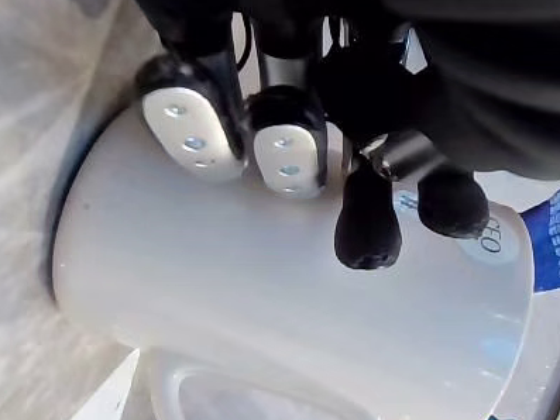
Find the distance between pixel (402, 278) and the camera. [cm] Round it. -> It's roughly 12 cm from the lens.
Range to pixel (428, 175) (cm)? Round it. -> 9 cm.
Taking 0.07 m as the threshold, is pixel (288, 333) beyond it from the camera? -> Yes.
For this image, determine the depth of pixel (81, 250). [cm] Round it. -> The depth is 13 cm.
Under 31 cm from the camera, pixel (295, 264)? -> Yes.
